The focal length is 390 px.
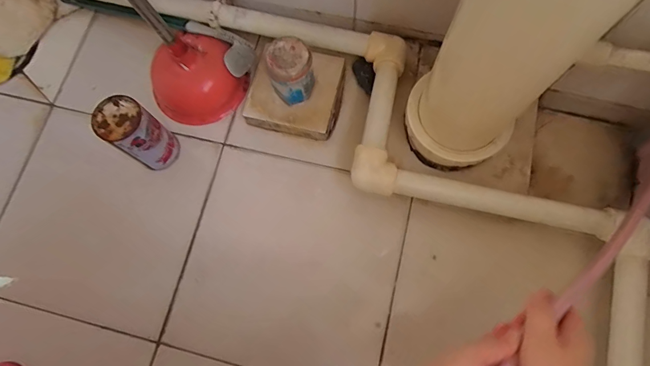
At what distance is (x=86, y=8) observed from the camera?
0.690m

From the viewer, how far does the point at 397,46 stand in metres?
0.549

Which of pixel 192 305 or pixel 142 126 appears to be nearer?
pixel 142 126

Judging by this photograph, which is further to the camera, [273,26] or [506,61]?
[273,26]

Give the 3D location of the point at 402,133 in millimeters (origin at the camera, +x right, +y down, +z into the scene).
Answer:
(110, -71, 553)

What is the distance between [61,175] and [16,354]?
26.9 cm

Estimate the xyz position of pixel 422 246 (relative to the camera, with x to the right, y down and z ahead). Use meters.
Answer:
(0.139, 0.091, 0.556)

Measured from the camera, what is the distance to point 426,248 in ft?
1.816

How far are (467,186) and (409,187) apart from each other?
0.072 m

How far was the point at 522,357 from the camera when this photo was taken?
1.106ft

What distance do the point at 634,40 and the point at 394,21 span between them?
0.313 m

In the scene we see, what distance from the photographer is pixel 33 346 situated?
0.566m

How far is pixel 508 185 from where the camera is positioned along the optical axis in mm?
545

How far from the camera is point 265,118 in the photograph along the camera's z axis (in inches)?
22.88

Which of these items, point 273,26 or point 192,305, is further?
point 192,305

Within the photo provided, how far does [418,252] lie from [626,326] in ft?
0.829

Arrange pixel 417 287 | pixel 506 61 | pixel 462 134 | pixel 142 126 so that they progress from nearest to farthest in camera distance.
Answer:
pixel 506 61 → pixel 462 134 → pixel 142 126 → pixel 417 287

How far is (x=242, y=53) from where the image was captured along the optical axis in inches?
22.97

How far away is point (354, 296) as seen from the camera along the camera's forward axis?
2.621 ft

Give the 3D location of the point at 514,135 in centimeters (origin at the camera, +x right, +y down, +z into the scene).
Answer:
(27.1, -6.7, 55.6)

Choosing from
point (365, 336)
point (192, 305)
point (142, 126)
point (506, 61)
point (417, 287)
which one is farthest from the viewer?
point (365, 336)

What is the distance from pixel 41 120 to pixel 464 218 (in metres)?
0.698

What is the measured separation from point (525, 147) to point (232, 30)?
0.470m
